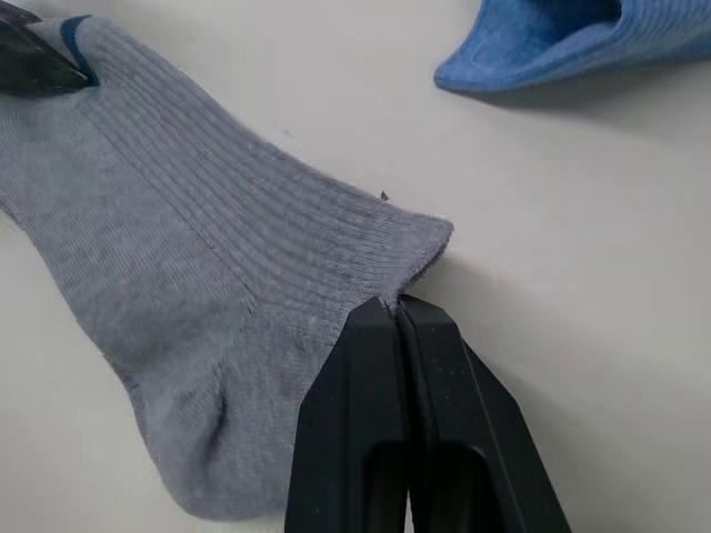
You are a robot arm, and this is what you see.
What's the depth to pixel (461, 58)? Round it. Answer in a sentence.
Seen from the camera, pixel (461, 58) lies at a depth of 17 centimeters.

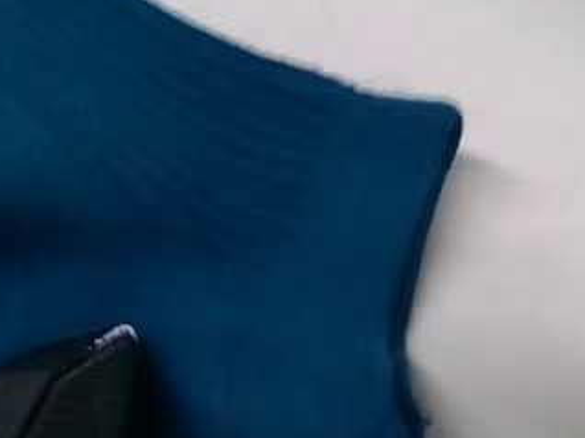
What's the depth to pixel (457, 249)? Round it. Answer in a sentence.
Seen from the camera, pixel (457, 249) lies at a depth of 11 centimeters.

